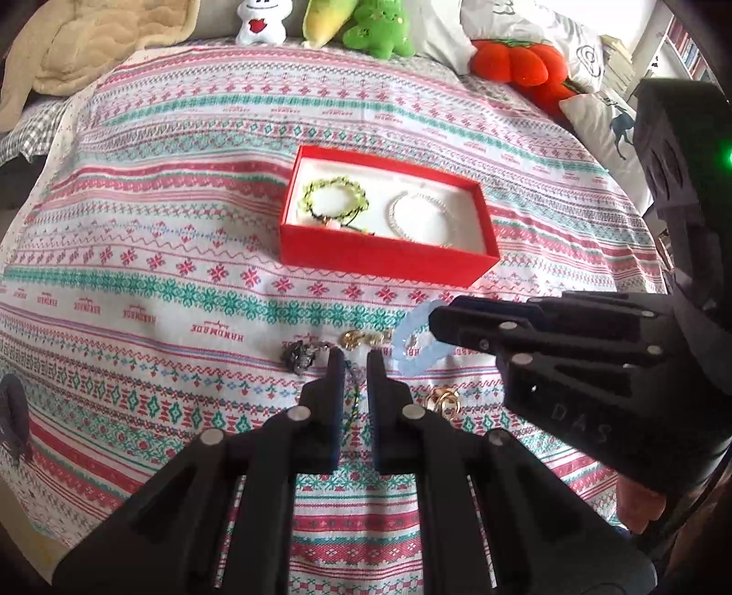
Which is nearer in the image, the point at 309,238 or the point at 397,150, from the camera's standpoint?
the point at 309,238

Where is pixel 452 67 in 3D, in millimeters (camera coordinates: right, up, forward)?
(280, 624, 580)

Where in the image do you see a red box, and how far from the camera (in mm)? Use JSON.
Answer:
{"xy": [389, 265], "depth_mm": 228}

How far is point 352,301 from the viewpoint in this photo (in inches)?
8.77

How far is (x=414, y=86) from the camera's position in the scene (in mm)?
364

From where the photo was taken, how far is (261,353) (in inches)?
7.70

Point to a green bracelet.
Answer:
(336, 198)

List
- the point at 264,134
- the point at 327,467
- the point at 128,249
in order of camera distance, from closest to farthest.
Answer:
the point at 327,467 → the point at 128,249 → the point at 264,134

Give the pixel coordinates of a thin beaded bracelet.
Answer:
(353, 389)

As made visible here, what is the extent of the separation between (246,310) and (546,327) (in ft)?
0.638

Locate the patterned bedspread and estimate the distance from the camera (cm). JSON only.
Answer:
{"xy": [151, 256], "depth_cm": 19.0}

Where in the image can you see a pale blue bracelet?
(419, 350)

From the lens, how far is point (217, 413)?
0.163 metres

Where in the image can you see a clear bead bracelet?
[422,214]

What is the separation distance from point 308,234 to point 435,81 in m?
0.420

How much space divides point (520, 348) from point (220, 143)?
1.057 ft

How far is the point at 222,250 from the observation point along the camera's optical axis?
8.42 inches

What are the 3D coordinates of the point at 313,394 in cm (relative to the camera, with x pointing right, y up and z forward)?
(-1.4, -3.6, 9.0)

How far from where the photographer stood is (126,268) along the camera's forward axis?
0.175 meters

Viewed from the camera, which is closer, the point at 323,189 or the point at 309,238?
the point at 309,238

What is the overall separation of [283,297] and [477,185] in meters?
0.210

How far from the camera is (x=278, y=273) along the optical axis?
0.747ft

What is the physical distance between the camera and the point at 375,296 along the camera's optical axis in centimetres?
23.1
